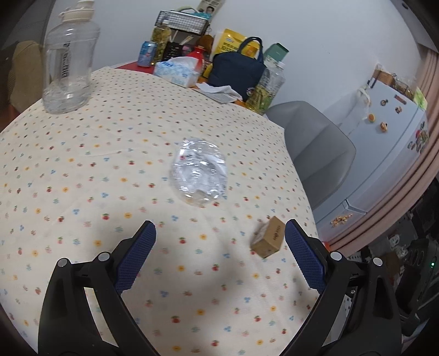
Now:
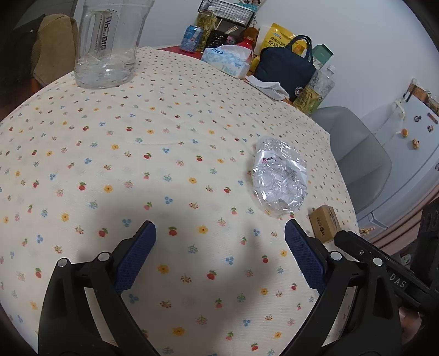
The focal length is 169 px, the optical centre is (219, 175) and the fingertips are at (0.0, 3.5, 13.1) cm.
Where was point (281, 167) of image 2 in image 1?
[200, 162]
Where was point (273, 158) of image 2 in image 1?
[192, 155]
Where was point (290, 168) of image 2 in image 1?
[208, 162]
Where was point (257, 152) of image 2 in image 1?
[177, 151]
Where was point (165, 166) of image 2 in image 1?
[105, 171]
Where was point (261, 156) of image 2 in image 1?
[179, 154]
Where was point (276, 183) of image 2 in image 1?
[194, 176]
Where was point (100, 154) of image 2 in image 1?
[60, 166]
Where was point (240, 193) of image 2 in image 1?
[164, 187]
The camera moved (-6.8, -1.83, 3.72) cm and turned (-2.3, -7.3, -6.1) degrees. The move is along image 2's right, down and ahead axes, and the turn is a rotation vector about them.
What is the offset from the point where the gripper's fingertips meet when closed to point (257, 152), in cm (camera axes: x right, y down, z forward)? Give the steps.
In image 1: (177, 151)
Lens distortion: small
With the camera's turn undone = (177, 151) rotated by (2.3, 7.3, 6.1) degrees = (202, 142)
Disparity in x = 202 - 257 = -55 px
Pixels from centre = 202 - 219 = -17 px
Depth = (focal length · move right - pixels from centre · move ahead) / disparity = (169 · (-6.8) - (-17) · 3.72) / (-55) = (-1149.2 - (-63.24)) / (-55) = -1085.96 / (-55) = 19.7 cm
Right of the camera ≈ 4.6 cm
Down from the camera ≈ -2.8 cm
Offset = (right, down, depth) - fingertips = (4.6, -2.8, 19.7) - (0.0, 3.5, 13.1) = (4.6, -6.3, 6.6) cm
If I closed now, would that point be between the fingertips? no
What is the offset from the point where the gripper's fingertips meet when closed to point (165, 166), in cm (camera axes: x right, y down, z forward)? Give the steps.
In image 1: (105, 171)
Lens distortion: too large to triangulate
Depth by eye ≈ 16.0 cm
Right of the camera ≈ -5.3 cm
Down from the camera ≈ -0.9 cm
Offset = (right, down, depth) - fingertips = (-5.3, -0.9, 16.0) - (0.0, 3.5, 13.1) = (-5.3, -4.4, 2.9) cm
If I closed now, would that point be between the fingertips? no
